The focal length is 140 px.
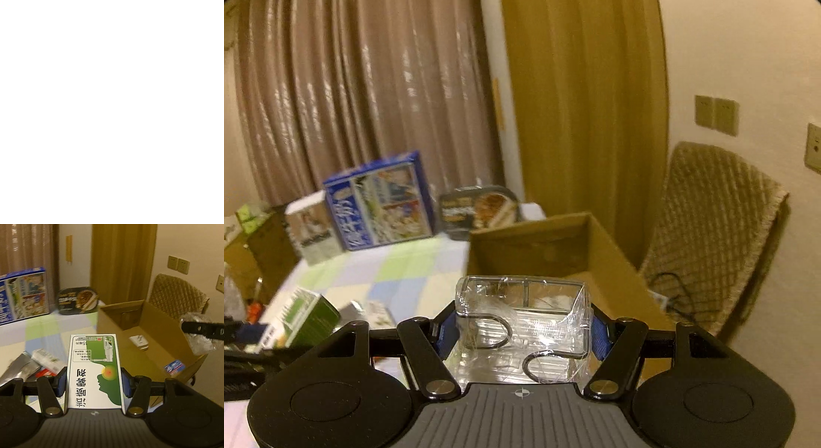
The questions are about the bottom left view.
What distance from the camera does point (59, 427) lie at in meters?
0.047

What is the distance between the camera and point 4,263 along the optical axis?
908 mm

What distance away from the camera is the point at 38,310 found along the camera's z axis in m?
0.567

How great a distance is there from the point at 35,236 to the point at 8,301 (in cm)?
92.6

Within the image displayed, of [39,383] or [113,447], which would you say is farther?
[39,383]

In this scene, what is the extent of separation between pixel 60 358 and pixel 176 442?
0.422m

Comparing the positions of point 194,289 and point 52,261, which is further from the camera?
point 52,261

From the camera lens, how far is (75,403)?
90mm

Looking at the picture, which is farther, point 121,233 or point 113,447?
point 121,233

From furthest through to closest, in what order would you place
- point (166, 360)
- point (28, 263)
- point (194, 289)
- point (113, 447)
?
point (28, 263) → point (194, 289) → point (166, 360) → point (113, 447)

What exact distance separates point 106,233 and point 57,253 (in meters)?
0.771

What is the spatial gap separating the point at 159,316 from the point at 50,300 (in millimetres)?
470

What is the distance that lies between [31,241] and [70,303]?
1.006 m

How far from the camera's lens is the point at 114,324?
1.226 feet

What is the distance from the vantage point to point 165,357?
19.16 inches

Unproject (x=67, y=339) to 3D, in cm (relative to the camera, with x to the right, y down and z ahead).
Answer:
(-15.8, 1.4, 49.0)

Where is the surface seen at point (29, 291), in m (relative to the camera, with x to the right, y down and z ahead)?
(-0.338, -0.191, 0.496)

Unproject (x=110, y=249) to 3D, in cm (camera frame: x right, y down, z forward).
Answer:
(0.6, -48.9, 69.1)

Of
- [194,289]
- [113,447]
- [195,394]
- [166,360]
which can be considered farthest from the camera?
[194,289]

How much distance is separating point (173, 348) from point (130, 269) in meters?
0.583

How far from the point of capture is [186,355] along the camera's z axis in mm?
431

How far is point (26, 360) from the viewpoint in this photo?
353mm

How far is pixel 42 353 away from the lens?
0.388 meters
